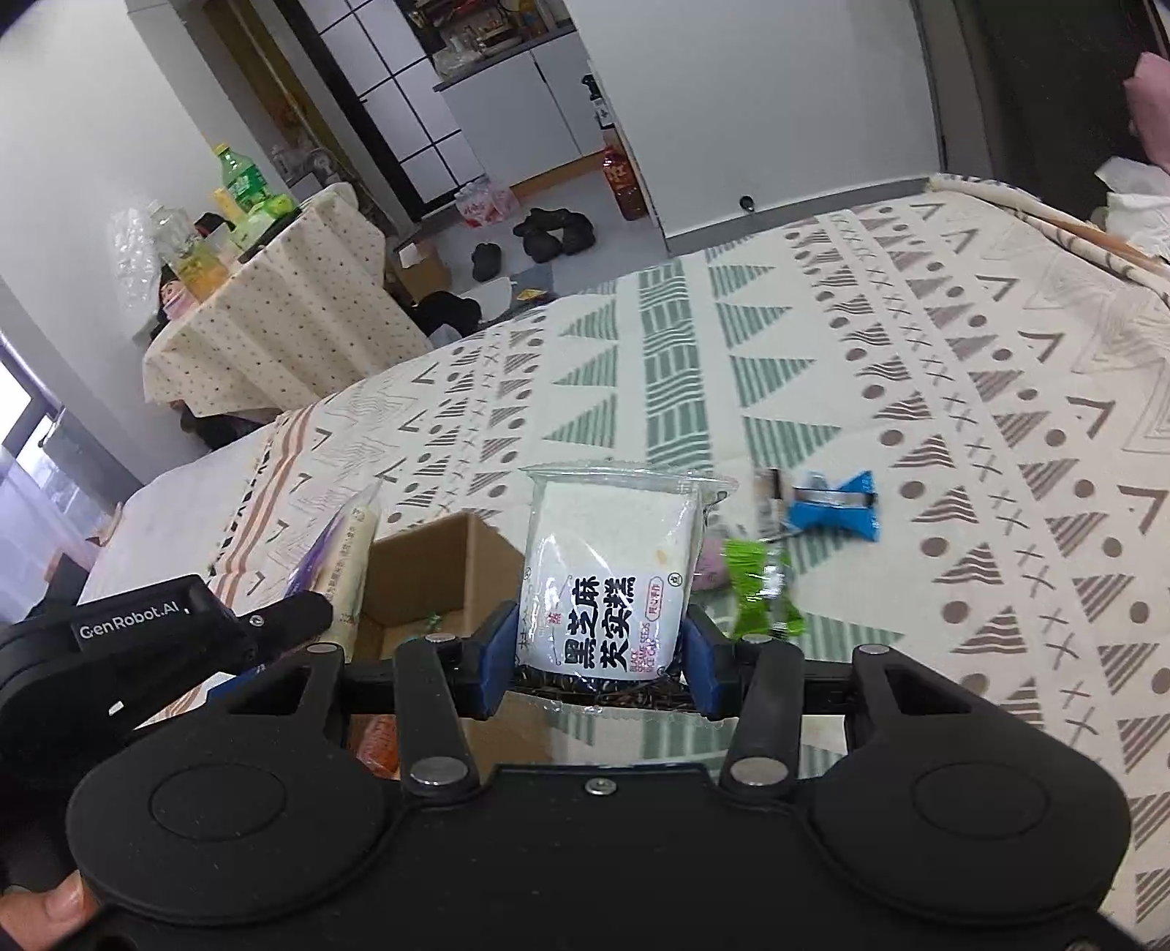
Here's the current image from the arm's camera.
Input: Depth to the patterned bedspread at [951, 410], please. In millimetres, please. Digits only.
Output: 331
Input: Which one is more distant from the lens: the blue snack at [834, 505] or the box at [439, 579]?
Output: box
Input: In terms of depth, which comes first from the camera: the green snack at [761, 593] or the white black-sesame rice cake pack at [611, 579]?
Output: white black-sesame rice cake pack
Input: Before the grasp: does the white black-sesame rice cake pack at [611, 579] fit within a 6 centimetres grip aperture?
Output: Yes
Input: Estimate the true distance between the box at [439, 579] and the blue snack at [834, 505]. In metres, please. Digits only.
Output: 0.260
